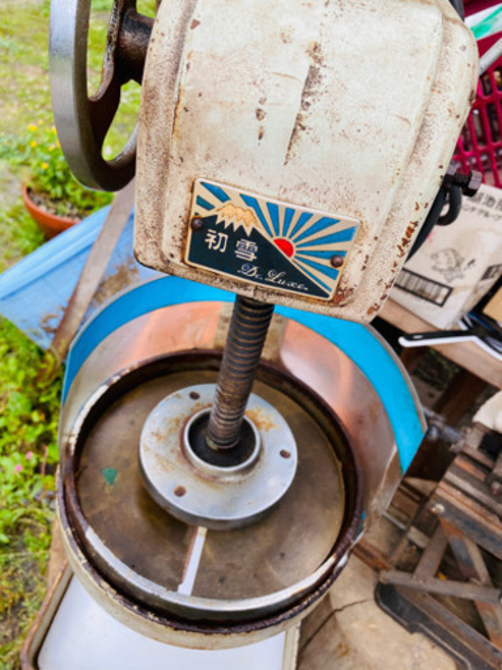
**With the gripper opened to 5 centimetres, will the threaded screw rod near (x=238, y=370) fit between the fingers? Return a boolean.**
True

